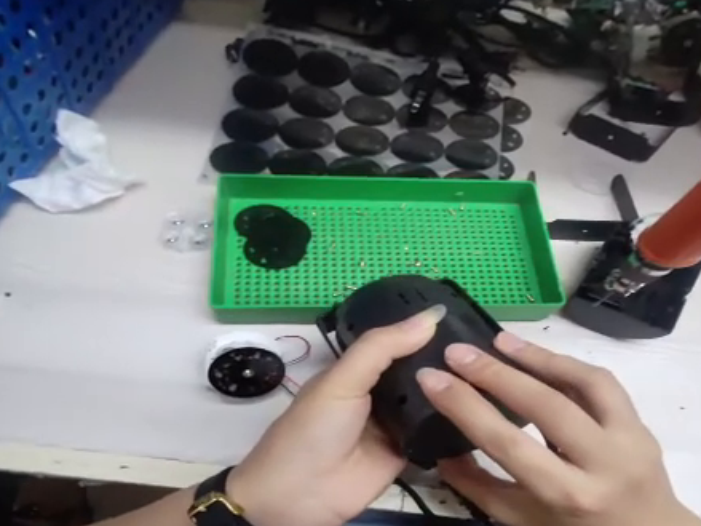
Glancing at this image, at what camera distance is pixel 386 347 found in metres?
0.215

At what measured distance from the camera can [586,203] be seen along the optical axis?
1.566 ft

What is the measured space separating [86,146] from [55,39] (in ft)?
0.276

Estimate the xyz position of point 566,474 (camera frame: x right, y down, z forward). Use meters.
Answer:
(0.077, 0.097, 0.160)

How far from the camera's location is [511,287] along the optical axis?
396 mm

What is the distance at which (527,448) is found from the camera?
16.4 cm

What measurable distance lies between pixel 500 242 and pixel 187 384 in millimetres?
277

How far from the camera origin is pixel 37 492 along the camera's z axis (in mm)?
698

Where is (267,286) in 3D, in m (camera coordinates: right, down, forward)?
(-0.060, 0.024, 0.390)

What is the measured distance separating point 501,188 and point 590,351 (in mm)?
190

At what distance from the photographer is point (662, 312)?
351 mm

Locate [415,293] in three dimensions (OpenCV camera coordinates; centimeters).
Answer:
(3.2, 2.0, 25.2)

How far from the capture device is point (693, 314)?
0.397 m

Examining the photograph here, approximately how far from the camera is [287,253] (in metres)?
0.408

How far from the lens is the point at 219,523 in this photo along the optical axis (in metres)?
0.178
